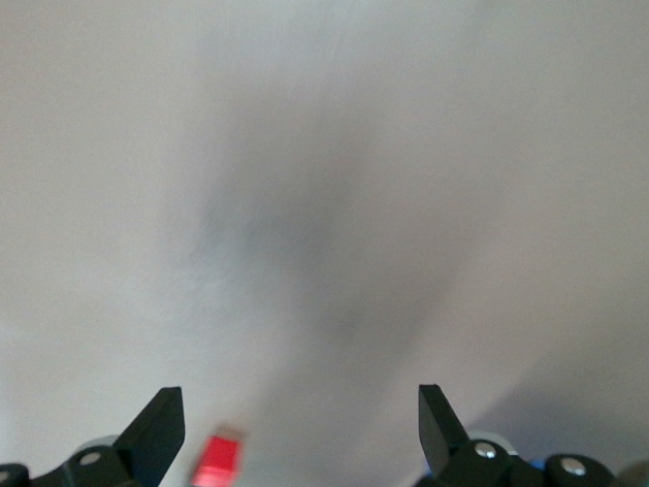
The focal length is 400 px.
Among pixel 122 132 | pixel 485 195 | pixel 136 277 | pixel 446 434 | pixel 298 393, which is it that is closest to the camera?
pixel 446 434

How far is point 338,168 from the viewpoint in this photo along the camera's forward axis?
305 millimetres

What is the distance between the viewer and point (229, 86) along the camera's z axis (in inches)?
10.82

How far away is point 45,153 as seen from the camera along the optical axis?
293 mm

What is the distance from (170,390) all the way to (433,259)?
25.6 cm

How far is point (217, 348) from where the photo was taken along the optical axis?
1.268 feet

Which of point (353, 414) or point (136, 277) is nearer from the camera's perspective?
point (136, 277)

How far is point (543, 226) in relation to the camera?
1.096ft

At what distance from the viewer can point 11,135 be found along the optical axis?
28.6cm

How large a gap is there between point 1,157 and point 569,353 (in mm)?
532

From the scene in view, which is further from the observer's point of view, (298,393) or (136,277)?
(298,393)

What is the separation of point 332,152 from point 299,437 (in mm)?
331

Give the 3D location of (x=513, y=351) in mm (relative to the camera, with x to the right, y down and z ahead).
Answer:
(192, 109, 401)

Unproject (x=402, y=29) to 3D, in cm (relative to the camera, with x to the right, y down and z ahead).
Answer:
(5.2, -14.1, 26.1)

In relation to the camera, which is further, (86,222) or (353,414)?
(353,414)

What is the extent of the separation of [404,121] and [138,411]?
1.299 feet

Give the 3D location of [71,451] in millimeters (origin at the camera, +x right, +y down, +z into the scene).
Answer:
(-290, 238, 454)

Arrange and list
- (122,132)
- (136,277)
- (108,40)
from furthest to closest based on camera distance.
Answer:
(136,277), (122,132), (108,40)

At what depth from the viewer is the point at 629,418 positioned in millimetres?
456

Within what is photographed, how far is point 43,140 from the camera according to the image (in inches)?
11.36

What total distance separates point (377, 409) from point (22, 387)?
36.8 centimetres

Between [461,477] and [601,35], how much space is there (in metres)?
0.304

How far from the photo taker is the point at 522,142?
0.300 m
